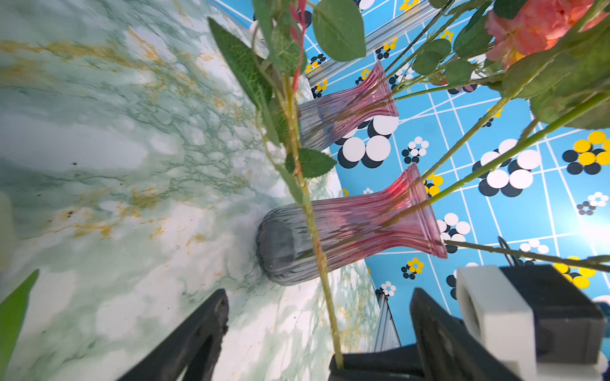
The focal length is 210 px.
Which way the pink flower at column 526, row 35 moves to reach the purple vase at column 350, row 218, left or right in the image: left.
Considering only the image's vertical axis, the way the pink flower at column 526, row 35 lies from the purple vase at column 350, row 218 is up.
